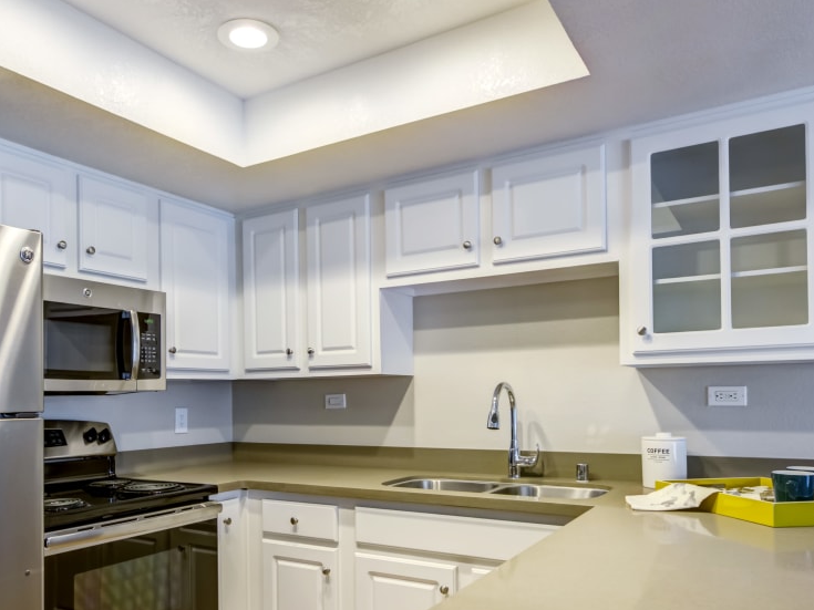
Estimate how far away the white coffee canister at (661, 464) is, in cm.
211.7
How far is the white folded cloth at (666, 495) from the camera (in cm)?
175.3
